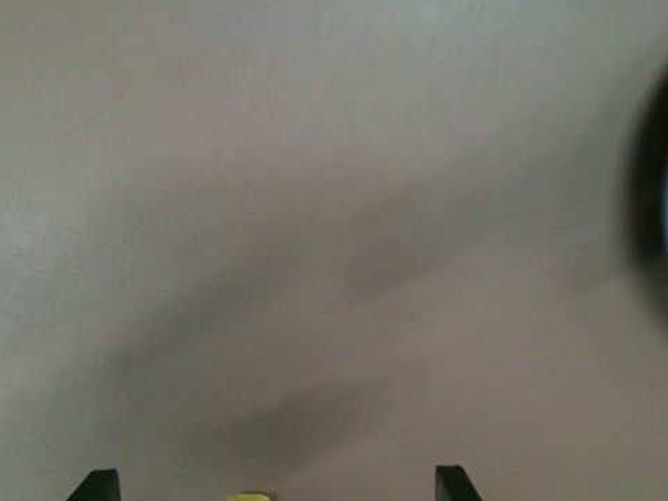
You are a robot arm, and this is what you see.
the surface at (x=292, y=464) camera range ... 27.3 cm
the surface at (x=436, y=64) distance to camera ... 22.9 cm
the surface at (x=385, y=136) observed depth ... 23.6 cm
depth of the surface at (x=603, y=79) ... 23.3 cm
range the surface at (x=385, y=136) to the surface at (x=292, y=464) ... 17.1 cm
